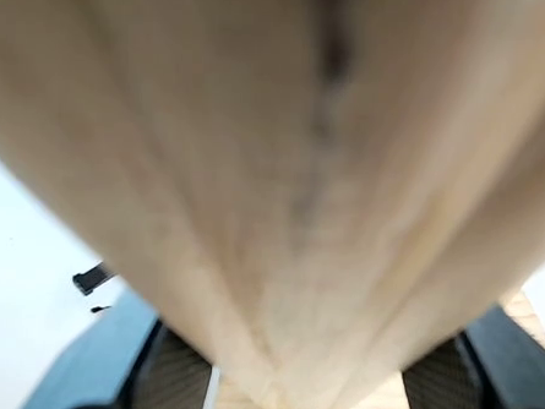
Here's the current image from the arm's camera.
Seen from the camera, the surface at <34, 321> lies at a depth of 22.6 cm.
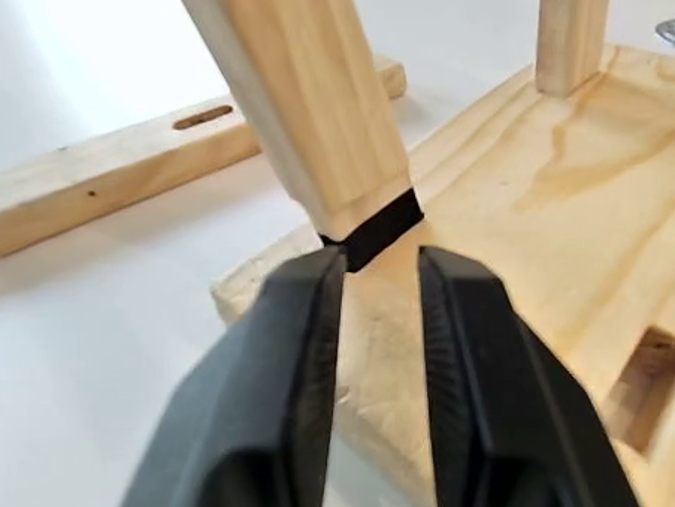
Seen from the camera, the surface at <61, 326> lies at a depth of 17.1 cm.
